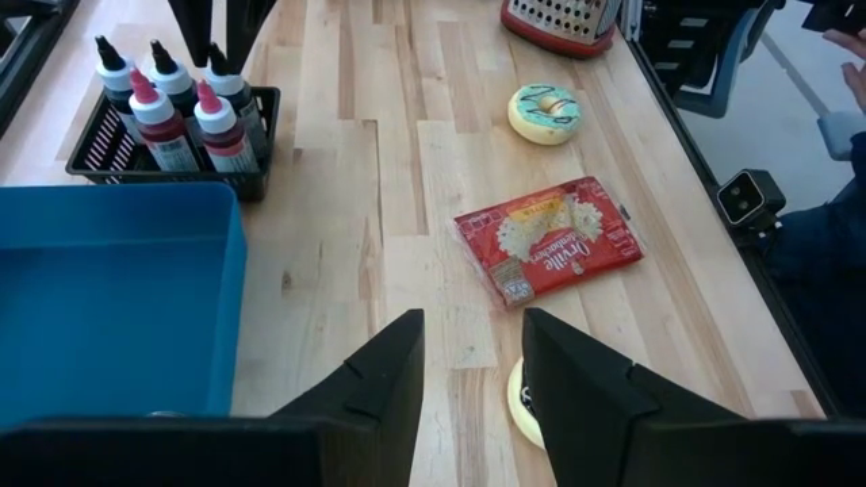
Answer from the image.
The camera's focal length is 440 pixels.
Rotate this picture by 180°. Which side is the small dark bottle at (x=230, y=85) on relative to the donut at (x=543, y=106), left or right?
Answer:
right
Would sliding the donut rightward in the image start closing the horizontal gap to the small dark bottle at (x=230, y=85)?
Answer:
no
